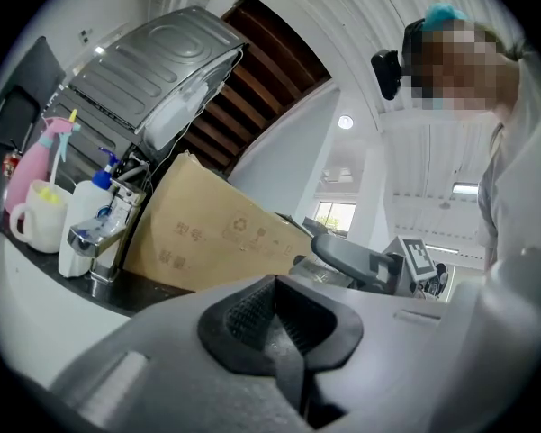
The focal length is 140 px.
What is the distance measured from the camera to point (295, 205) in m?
0.792

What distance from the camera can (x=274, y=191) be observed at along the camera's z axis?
1034 mm

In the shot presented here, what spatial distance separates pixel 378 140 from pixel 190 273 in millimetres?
2173

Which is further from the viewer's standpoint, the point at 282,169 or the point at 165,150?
the point at 282,169

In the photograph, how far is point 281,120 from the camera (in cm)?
174.2

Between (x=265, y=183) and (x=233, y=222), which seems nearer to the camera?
(x=233, y=222)

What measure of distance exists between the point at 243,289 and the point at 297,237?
0.356 meters

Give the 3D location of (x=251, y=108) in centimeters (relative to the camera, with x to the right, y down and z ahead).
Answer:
(-24.5, -133.3, 138.6)

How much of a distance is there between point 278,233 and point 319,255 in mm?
242

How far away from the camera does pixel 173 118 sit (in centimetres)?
43.6

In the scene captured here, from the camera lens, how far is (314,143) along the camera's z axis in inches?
36.57

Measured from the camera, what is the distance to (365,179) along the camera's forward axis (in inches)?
54.67

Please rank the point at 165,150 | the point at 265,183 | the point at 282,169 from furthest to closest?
the point at 265,183, the point at 282,169, the point at 165,150

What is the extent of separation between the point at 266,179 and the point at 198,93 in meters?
0.840

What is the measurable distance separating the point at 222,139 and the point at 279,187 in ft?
4.415

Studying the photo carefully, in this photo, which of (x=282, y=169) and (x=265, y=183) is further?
(x=265, y=183)

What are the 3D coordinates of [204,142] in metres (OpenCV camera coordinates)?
(-0.991, -1.093, 1.753)

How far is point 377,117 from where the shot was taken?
1074mm

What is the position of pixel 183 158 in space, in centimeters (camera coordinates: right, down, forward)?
(-18.4, -11.9, 24.3)

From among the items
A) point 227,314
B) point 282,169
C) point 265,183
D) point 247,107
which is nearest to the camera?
point 227,314

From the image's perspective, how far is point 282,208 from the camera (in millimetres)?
874

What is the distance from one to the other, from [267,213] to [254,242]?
0.082 meters

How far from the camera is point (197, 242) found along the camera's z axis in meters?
0.276
